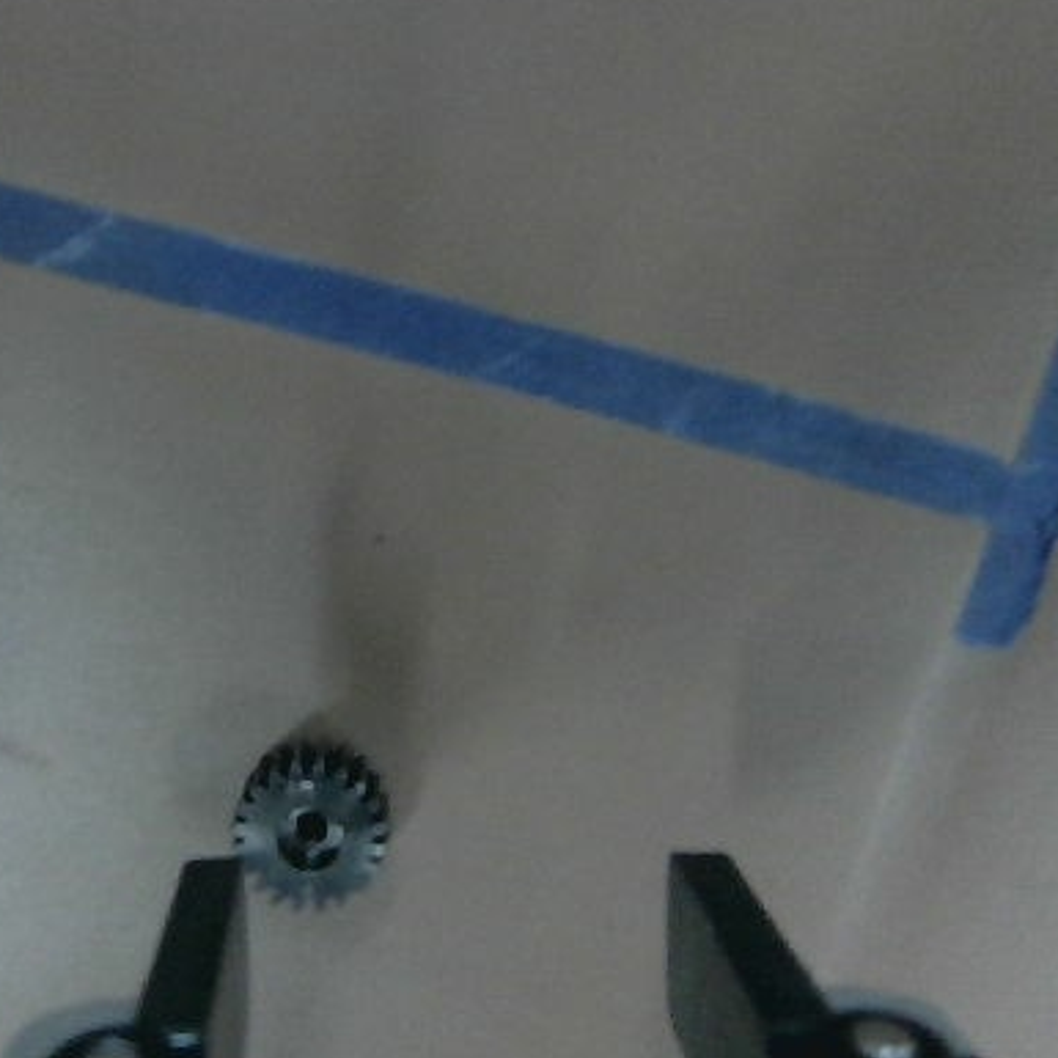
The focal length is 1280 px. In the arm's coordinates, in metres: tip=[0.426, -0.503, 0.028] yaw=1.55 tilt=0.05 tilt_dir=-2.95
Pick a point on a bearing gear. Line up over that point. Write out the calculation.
Bearing gear: pixel (317, 828)
Going straight down, the gripper lands at: (441, 832)
Error right in the image ≈ -0.019 m
Error up in the image ≈ 0.002 m
Image right, in the arm's axes = (cos(yaw), sin(yaw)) = (cos(1.55), sin(1.55)) = (0.021, 1.000)
Image up, in the arm's axes = (-sin(yaw), cos(yaw)) = (-1.000, 0.021)
Move = error right · image right + error up · image up = -0.019 · (0.021, 1.000) + 0.002 · (-1.000, 0.021) = (-0.002, -0.019) m
Target = tip + move = (0.426, -0.503) + (-0.002, -0.019) = (0.424, -0.522) m
Distance to move = √((-0.002)² + (-0.019)²) = 0.019 m
Lined up already (within 0.02 m)? 0.019 < 0.02, so yes
